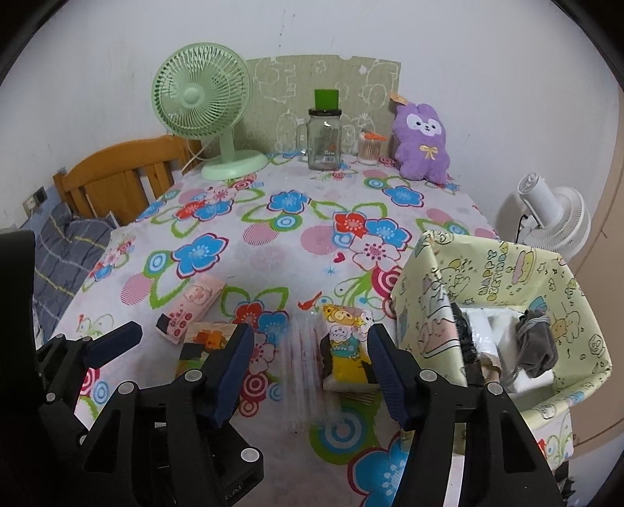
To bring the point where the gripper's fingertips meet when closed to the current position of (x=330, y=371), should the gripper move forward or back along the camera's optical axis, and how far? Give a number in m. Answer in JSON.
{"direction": "forward", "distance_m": 0.035}

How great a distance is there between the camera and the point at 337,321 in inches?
7.44

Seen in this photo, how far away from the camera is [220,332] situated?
0.202 meters

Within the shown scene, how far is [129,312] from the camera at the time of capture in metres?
0.238

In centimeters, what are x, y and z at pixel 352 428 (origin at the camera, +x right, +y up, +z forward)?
(3.4, -12.8, 15.8)

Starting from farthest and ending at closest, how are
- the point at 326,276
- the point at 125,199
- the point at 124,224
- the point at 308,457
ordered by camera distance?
the point at 124,224 → the point at 125,199 → the point at 326,276 → the point at 308,457

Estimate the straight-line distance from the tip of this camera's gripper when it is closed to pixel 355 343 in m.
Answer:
0.064

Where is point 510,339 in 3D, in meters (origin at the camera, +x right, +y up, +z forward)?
(0.193, -0.069, 0.163)

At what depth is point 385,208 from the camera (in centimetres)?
38.8

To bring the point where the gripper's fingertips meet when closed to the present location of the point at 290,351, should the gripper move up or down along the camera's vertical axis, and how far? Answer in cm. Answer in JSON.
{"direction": "down", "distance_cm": 3.5}

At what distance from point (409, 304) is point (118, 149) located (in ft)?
3.132

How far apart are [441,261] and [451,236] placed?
0.083 feet

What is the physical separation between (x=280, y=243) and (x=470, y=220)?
0.349m

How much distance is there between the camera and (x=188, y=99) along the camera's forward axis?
32.3 centimetres

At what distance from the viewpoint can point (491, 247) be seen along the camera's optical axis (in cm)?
16.6

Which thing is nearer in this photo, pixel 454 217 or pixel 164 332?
pixel 164 332

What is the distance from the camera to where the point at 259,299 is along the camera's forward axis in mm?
255

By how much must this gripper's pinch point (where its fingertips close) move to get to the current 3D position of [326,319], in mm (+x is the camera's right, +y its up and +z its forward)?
(12, -6, 64)

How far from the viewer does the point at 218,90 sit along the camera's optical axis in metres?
0.325

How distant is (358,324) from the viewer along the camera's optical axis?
0.199m

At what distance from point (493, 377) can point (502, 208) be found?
2.536 feet

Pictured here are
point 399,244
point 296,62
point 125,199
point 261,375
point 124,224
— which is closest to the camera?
point 261,375

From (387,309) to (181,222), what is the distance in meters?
0.358

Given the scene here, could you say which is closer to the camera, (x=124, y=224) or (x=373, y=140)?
(x=373, y=140)

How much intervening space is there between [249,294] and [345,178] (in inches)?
13.43

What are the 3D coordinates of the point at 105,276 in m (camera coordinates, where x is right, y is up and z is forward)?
(-0.329, -0.014, 0.283)

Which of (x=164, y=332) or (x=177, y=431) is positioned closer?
(x=177, y=431)
